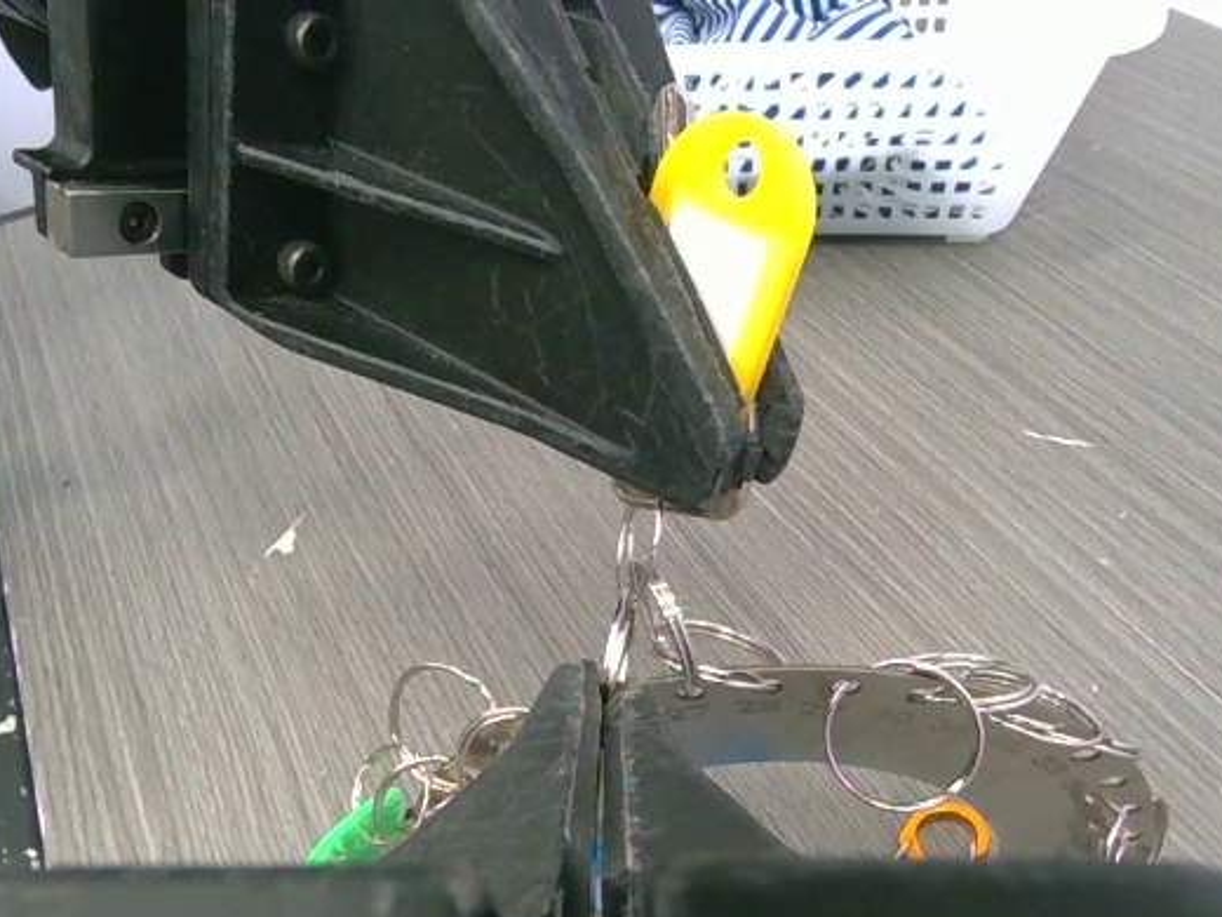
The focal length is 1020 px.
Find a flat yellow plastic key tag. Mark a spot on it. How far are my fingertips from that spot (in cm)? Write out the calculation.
Where the fingertips would meet: at (601, 700), depth ≈ 14.9 cm
Flat yellow plastic key tag: at (736, 217), depth ≈ 12.3 cm
Forward = object depth − fingertip depth = 12.3 − 14.9 = -2.6 cm
Right of the fingertips ≈ 1.7 cm
Down from the fingertips ≈ -6.2 cm
Total distance = √(forward² + right² + down²) = √((-2.6)² + 1.7² + (-6.2)²) = 6.9 cm
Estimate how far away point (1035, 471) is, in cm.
37.4
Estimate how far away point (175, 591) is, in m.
0.366
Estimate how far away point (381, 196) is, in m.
0.130
